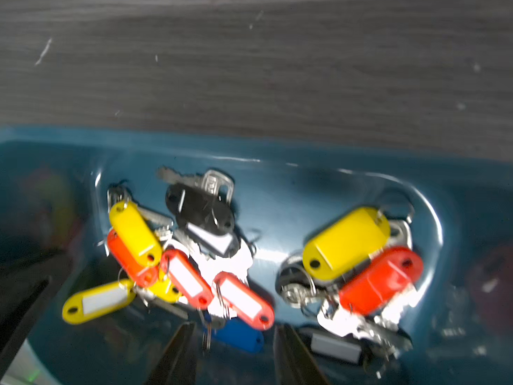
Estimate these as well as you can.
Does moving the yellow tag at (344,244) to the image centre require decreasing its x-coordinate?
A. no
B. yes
B
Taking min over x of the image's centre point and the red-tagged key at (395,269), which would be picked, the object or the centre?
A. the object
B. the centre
B
